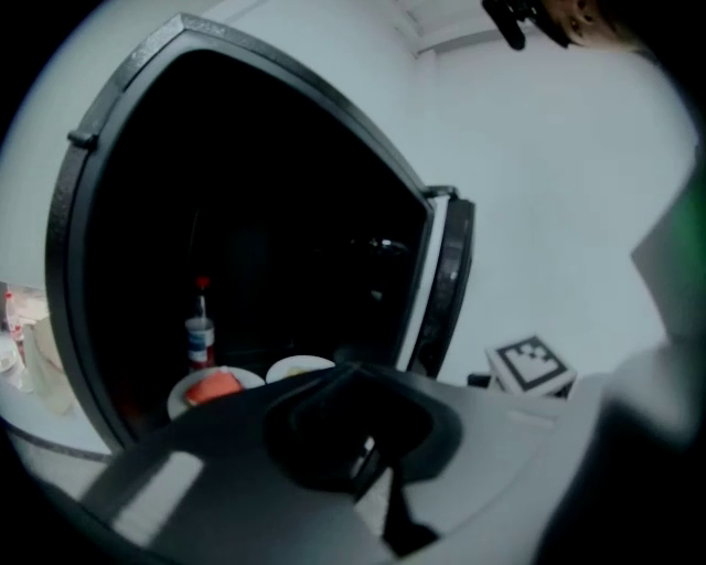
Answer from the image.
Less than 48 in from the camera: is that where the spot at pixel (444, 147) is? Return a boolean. True
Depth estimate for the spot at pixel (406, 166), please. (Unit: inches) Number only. 7.0
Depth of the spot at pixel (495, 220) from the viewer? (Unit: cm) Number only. 47.5
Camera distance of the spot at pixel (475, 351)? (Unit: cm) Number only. 49.0
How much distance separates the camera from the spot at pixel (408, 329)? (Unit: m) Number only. 0.262
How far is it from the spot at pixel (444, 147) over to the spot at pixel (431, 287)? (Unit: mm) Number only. 774
